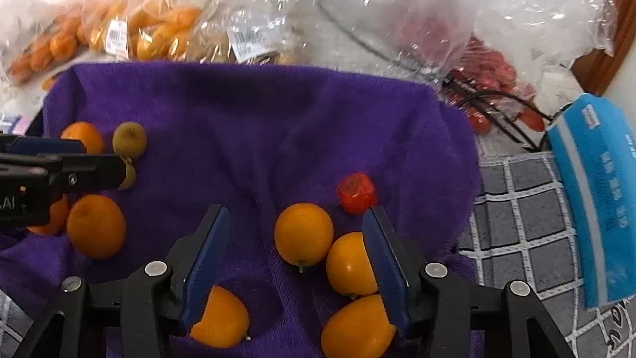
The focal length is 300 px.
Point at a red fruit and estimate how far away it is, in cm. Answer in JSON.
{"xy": [356, 192], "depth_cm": 16.1}
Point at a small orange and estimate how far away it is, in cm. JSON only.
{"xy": [304, 233], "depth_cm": 14.3}
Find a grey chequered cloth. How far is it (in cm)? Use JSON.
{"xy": [528, 218], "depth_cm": 15.7}
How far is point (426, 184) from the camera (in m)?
0.162
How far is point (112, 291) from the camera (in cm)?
6.5
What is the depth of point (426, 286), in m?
0.068
